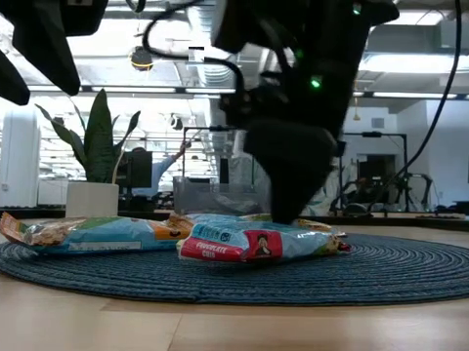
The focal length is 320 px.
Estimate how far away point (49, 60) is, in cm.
19.0
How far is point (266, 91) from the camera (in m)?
0.280
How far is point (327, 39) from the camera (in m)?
0.251
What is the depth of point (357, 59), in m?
0.259
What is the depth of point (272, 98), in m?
0.276
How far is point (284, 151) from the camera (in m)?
0.208
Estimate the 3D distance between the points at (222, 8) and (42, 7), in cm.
12.0
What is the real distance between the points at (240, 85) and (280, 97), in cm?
3.5
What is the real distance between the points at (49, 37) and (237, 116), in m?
0.159
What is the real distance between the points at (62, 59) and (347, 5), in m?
0.209
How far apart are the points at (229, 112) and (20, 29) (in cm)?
15.8
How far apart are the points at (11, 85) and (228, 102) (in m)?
0.173
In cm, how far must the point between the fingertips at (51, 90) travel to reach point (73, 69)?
1.9
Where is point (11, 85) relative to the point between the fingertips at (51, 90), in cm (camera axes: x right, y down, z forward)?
-1.2, 0.2, -1.5
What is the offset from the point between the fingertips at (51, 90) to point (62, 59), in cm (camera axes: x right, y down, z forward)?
0.3, -1.9, 0.7
